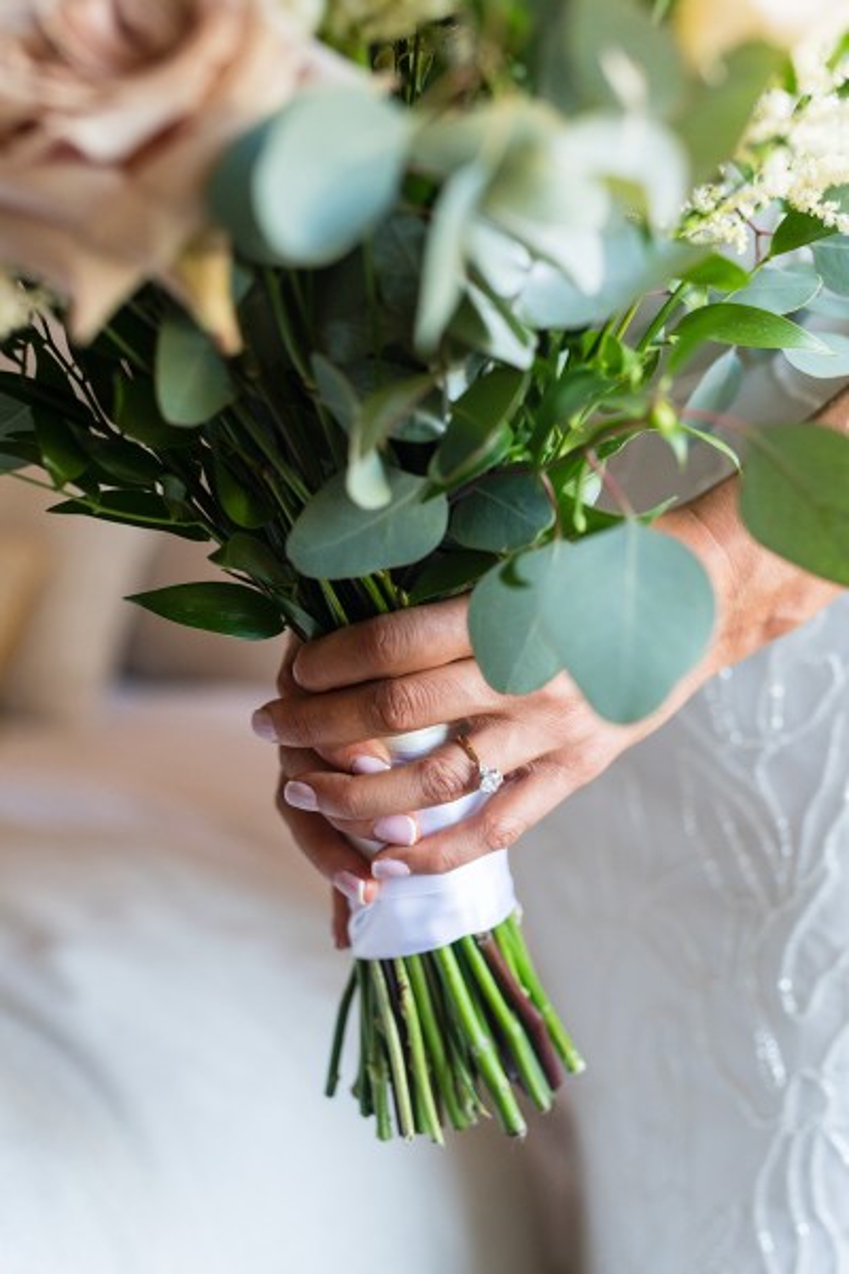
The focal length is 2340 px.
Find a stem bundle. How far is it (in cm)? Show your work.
Position in the image: (453, 1037)
Edge pixels: (330, 1064), (557, 1016)
Span in the image = √((557 - 330)² + (1064 - 1016)²) = 232 px
Actual span ≈ 6.9 cm
Depth = focal length · actual span / span in the image = 2340 · 6.9 / 232 = 69.6 cm
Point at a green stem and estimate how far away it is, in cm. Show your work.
Position in the image: (480, 1043)
Edge pixels: (440, 948), (518, 1134)
Span in the image = √((518 - 440)² + (1134 - 948)²) = 202 px
Actual span ≈ 5.9 cm
Depth = focal length · actual span / span in the image = 2340 · 5.9 / 202 = 68.3 cm
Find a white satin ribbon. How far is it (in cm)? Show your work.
Position in the image: (431, 894)
Edge pixels: (417, 954), (446, 727)
Span in the image = √((446 - 417)² + (954 - 727)²) = 229 px
Actual span ≈ 6.6 cm
Depth = focal length · actual span / span in the image = 2340 · 6.6 / 229 = 67.4 cm
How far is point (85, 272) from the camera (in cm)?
46.4
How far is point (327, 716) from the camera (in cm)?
64.8
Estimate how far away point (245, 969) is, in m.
0.880
